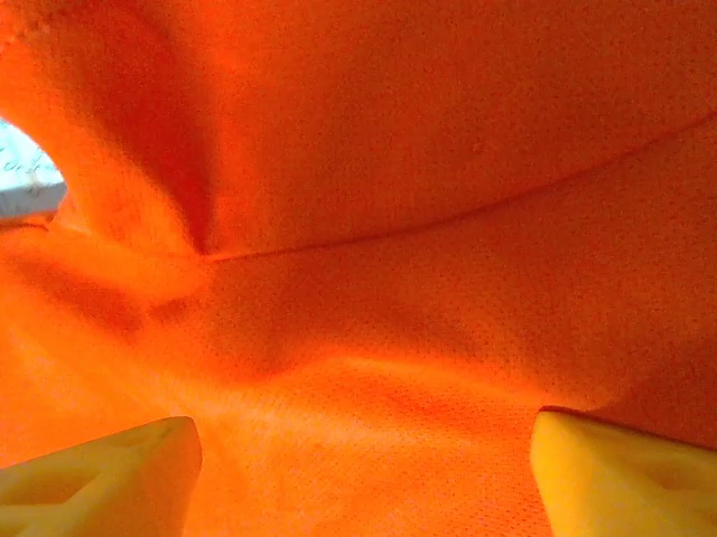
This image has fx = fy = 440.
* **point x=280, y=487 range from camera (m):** 0.13
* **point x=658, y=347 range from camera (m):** 0.08
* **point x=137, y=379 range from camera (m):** 0.13
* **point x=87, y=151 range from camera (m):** 0.12
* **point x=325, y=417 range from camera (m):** 0.11
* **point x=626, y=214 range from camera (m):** 0.08
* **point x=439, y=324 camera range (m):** 0.10
